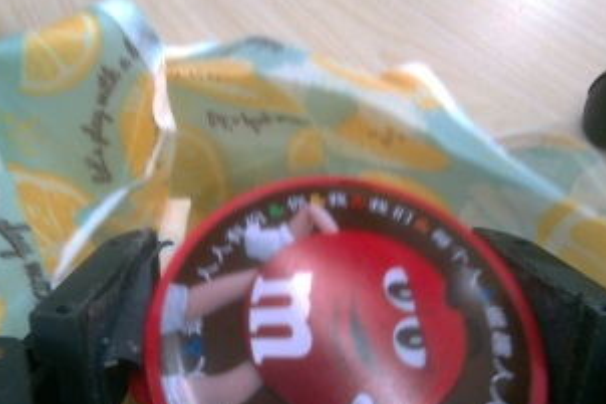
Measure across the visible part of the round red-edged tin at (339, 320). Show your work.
Physical size ≈ 5.5 cm
Edges: (149, 322), (532, 319)
Size in the image = √((532 - 149)² + (322 - 319)²) = 383 px
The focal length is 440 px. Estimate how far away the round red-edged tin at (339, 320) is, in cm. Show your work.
Distance from the camera = focal length × physical size / size in the image = 440 × 5.5 / 383 = 6.3 cm
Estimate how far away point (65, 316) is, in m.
0.058
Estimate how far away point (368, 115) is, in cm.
9.6
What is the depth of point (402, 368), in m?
0.058
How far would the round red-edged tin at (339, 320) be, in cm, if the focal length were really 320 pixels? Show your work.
Distance from the camera = focal length × physical size / size in the image = 320 × 5.5 / 383 = 4.6 cm
